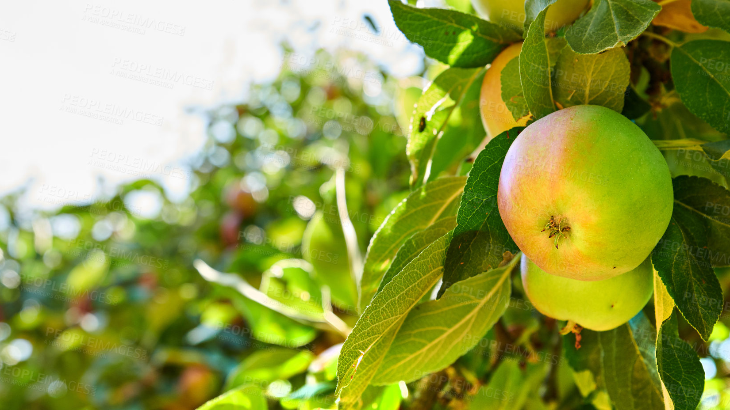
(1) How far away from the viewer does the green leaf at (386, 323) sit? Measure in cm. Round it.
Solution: 32
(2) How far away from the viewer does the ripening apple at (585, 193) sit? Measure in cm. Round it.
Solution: 29
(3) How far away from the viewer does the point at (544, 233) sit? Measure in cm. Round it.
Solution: 30
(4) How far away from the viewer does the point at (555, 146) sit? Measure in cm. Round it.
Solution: 29
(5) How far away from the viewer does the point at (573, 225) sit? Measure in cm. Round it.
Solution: 29
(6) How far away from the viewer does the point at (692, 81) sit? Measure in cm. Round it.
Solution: 35
